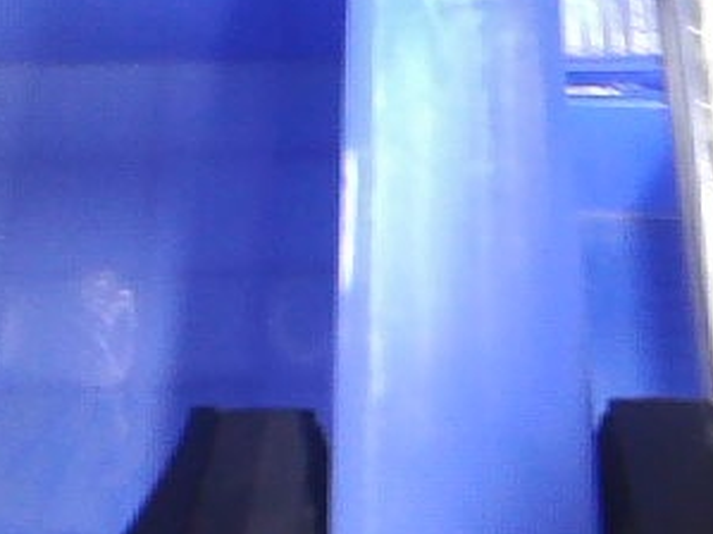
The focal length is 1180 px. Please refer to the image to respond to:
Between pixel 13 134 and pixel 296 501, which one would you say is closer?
pixel 296 501

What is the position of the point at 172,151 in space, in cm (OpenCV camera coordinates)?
(-4.7, -3.0, 31.0)

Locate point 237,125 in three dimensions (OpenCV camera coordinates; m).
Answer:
(-0.031, -0.037, 0.312)

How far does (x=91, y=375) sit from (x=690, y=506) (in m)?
0.207

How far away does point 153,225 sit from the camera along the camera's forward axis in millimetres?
301

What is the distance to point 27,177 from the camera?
308 millimetres

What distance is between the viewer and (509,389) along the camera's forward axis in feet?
0.369

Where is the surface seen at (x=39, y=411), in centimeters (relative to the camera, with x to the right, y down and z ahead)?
(-7.2, 3.3, 28.3)

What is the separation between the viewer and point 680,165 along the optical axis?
0.435 metres

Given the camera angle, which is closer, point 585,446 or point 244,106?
point 585,446

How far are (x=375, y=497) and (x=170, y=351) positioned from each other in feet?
0.610

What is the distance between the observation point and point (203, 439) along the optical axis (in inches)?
4.39

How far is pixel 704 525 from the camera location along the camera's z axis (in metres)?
0.097

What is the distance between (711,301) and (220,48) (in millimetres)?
193

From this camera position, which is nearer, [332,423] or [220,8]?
[332,423]

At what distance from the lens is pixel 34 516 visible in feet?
0.898

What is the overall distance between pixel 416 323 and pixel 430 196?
15mm

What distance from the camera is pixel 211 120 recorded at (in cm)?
31.3

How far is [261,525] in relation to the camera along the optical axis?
10.1 cm

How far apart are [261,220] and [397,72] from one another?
0.172 meters
